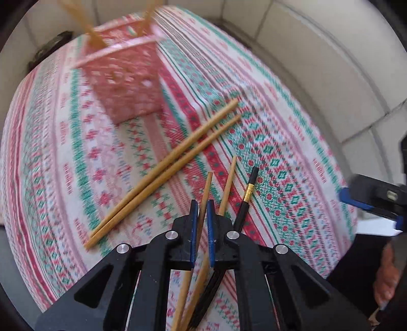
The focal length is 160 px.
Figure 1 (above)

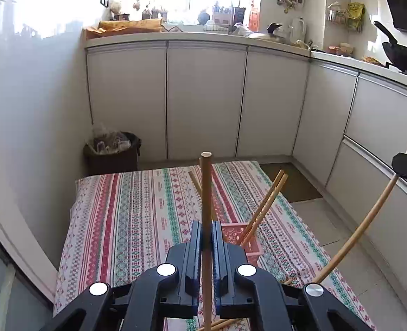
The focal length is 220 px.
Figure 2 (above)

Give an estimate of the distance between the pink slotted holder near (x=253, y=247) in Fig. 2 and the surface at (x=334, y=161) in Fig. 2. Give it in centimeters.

88.2 cm

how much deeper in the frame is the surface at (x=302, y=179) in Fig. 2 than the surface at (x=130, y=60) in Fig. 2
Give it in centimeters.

35.9 cm

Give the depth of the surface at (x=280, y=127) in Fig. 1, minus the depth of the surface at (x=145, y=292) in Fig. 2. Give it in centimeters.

13.5 cm

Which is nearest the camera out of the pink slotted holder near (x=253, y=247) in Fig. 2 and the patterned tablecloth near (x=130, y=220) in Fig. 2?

the pink slotted holder

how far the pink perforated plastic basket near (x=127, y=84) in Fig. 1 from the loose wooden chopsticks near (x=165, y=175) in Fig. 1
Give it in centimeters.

10.0 cm

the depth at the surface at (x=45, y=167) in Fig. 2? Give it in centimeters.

52.9 cm

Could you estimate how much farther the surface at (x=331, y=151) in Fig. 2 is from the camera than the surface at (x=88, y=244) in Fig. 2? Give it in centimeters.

57.6 cm

